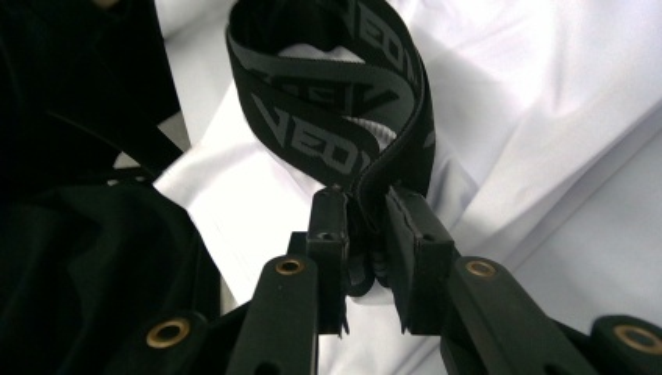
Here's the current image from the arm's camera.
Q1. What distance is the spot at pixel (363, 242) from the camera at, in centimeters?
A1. It's about 9.4 centimeters away.

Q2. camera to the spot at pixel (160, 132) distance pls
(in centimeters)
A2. The camera is 52.8 centimeters from the spot at pixel (160, 132).

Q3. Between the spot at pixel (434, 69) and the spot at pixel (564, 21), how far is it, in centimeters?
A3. It's about 5.4 centimeters.

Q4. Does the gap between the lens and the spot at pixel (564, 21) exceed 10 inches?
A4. No.

